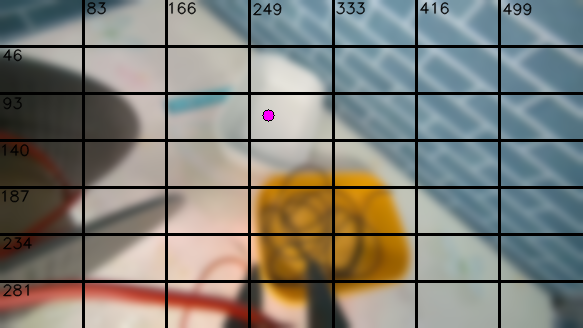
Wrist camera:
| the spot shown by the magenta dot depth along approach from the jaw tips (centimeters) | 38 |
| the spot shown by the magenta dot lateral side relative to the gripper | left |
